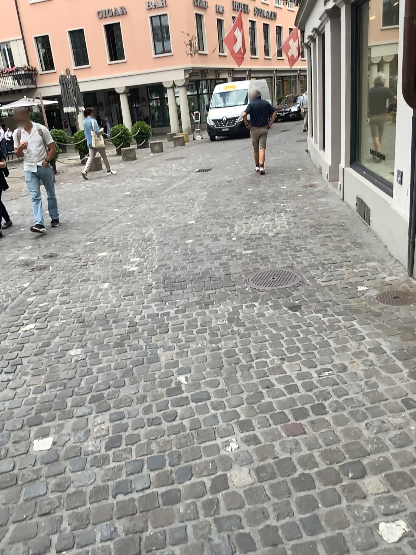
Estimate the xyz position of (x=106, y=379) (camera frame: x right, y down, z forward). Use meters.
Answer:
(-0.66, 0.70, 3.01)

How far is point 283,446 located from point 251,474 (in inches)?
9.3

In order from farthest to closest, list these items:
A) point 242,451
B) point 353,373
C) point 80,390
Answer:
1. point 80,390
2. point 353,373
3. point 242,451

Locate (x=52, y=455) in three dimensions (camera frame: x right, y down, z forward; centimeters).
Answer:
(-79, 94, 236)

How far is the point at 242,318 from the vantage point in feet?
11.9

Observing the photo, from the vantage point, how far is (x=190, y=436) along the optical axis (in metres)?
2.38

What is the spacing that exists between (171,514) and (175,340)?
160cm

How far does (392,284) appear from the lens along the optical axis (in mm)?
3877

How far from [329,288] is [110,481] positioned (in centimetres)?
249

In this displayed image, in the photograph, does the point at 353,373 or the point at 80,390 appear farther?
the point at 80,390

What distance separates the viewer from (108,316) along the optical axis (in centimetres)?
398

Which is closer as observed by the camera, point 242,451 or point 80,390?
point 242,451

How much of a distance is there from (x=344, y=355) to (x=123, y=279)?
261 centimetres

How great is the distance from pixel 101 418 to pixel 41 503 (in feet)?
1.96

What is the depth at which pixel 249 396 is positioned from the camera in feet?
8.65

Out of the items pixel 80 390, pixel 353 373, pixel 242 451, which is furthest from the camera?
pixel 80 390

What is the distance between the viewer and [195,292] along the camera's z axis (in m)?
4.27

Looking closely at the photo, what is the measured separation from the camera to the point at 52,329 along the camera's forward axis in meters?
3.85

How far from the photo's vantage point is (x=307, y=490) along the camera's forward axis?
194 centimetres

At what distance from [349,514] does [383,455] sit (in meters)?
0.38

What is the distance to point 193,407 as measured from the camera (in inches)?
103

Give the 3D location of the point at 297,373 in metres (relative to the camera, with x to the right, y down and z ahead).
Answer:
(0.54, 0.62, 2.81)
